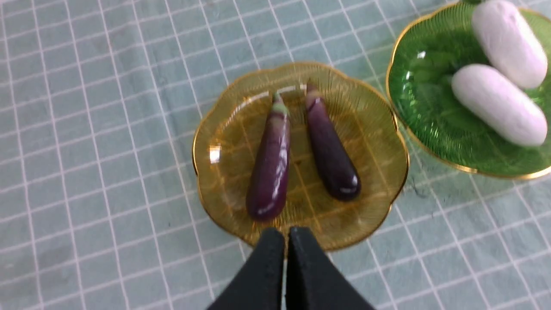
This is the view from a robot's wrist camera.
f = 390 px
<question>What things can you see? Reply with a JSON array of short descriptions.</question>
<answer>["amber scalloped dish", "dark purple eggplant", "dark purple eggplant", "green dish with a gold-coloured rim", "pale pinkish elongated object", "pale pinkish elongated object", "grey-blue surface with grid lines", "dark gripper"]</answer>
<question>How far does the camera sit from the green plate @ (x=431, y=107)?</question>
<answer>approx. 48.0 centimetres</answer>
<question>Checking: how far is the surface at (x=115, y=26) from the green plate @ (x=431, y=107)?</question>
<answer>approx. 44.3 centimetres</answer>
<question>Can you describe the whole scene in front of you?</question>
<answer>I'm looking down at a grey-blue surface with a grid of pale lines. An amber dish with a scalloped edge holds two dark purple eggplants, and a green dish at the upper right holds two pale, pinkish, elongated objects. My dark gripper is visible at the bottom of the view.</answer>
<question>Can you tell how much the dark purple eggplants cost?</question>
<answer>No, I can't tell their price.</answer>
